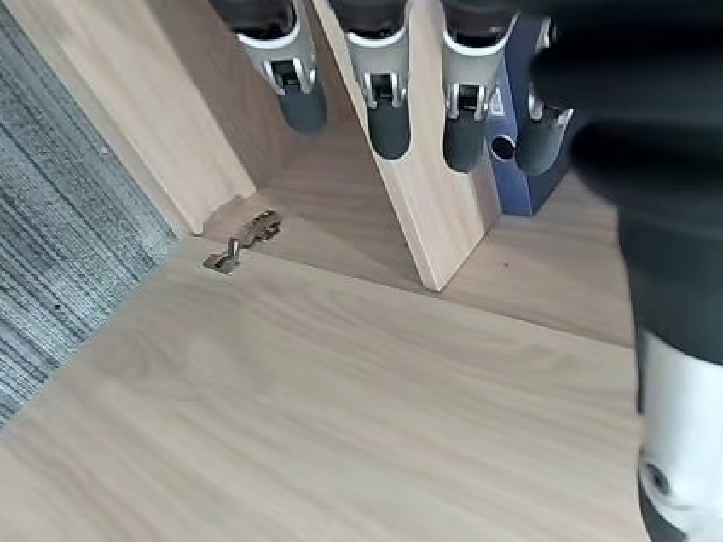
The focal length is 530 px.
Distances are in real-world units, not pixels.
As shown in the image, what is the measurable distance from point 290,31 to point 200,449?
422 millimetres

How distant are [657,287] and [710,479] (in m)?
0.031

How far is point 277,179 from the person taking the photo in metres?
0.710

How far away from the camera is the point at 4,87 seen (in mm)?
596

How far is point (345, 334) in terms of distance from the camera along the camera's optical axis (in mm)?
487

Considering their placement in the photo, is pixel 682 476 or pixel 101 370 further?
pixel 101 370

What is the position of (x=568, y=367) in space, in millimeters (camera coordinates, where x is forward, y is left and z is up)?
(371, -151, -70)

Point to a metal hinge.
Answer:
[241, 241]

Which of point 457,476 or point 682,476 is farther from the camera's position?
point 457,476

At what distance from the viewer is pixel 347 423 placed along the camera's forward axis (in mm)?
427

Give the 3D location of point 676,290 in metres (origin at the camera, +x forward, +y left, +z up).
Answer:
(0.059, -0.037, -0.002)

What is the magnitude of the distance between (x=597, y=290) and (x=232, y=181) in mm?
488

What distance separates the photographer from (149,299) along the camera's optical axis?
660mm

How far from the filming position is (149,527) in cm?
45.3

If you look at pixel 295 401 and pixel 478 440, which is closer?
pixel 478 440

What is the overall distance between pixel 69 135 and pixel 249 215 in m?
0.204

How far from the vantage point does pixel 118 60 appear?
607 millimetres

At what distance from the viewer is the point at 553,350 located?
15.17 inches
